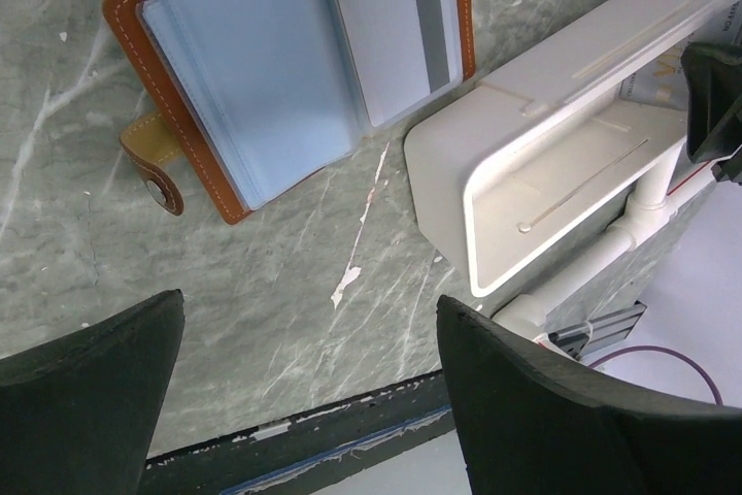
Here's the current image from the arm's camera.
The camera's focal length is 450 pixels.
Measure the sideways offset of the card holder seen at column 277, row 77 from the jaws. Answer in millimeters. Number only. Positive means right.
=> -15
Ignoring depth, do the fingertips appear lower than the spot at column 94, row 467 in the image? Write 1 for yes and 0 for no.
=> 0
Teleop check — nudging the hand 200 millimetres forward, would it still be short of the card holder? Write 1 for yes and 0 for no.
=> 0
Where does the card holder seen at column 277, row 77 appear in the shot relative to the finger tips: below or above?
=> above
